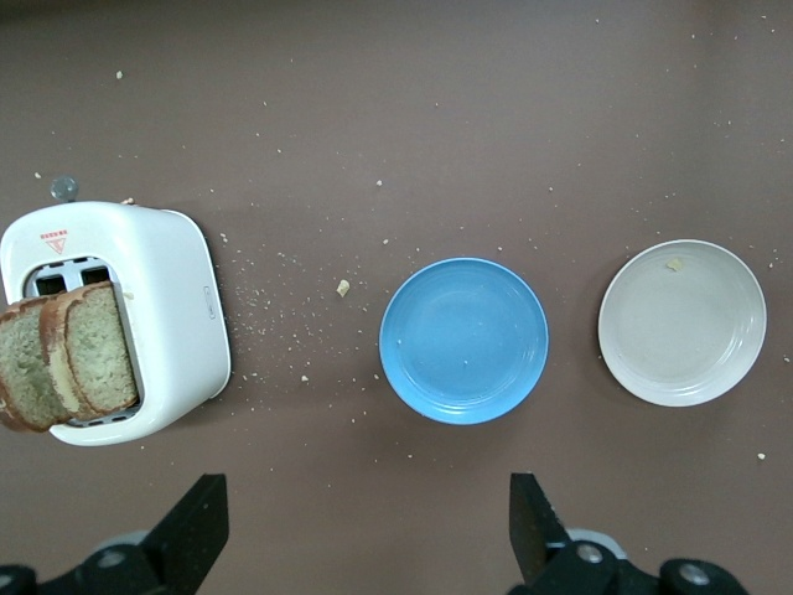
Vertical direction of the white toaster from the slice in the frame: up
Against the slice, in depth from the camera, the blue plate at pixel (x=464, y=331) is farther.
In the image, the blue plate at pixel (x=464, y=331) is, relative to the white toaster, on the right.
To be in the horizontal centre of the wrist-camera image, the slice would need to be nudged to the right.
